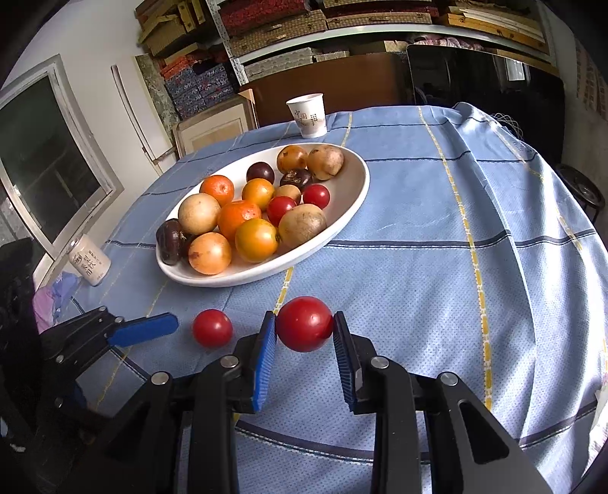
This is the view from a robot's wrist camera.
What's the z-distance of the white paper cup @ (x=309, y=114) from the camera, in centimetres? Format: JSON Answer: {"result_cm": 38.1}
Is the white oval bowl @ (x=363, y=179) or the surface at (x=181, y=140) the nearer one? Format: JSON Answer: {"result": "white oval bowl @ (x=363, y=179)"}
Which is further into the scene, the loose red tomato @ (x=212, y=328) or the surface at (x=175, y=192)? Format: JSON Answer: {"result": "surface at (x=175, y=192)"}
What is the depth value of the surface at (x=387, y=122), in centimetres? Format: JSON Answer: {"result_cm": 39.5}
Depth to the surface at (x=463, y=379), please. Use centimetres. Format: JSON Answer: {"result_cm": 10.5}
